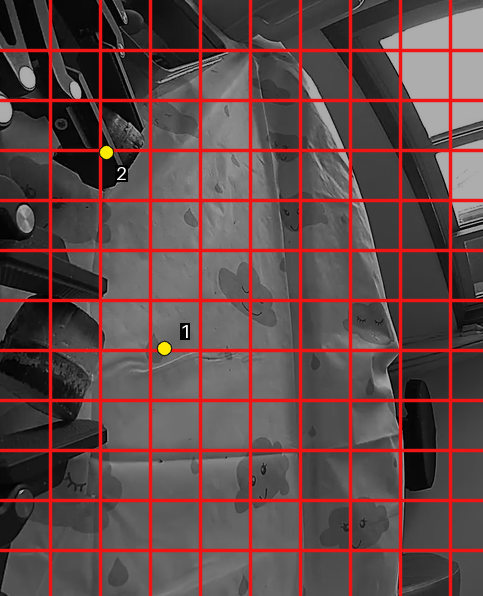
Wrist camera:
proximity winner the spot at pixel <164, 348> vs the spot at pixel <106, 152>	The spot at pixel <106, 152>.
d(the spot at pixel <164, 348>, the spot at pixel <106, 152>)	9.9 centimetres.
